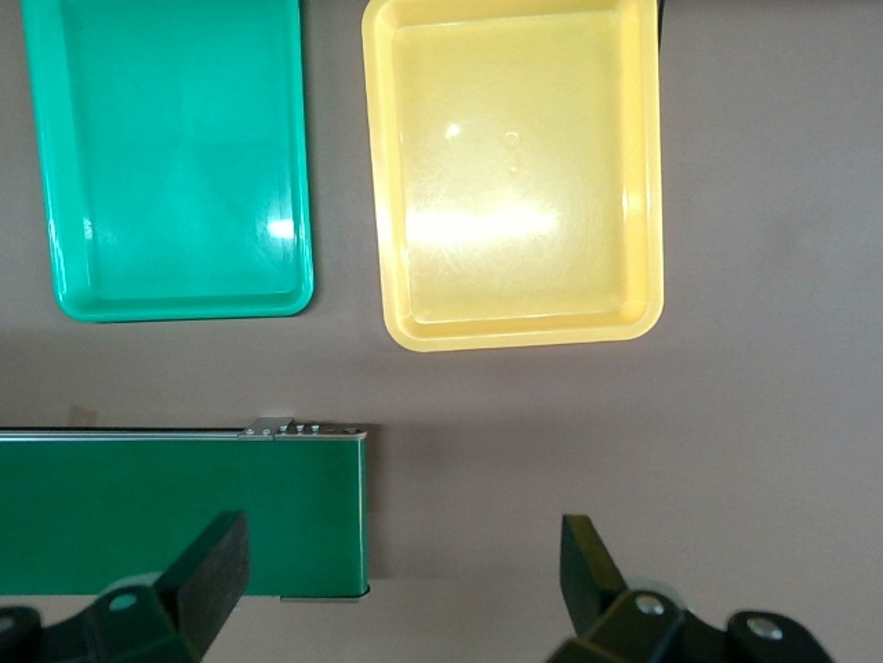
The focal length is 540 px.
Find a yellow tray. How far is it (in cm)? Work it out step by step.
Pixel: (513, 111)
Edges: (374, 176), (658, 169)
Apparent size = √((658 − 374)² + (176 − 169)²) = 284 px
Physical size ≈ 26.4 cm
Depth = focal length × physical size / apparent size = 540 × 26.4 / 284 = 50.2 cm
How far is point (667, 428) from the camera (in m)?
0.540
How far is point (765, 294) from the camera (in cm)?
52.5
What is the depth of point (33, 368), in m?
0.544
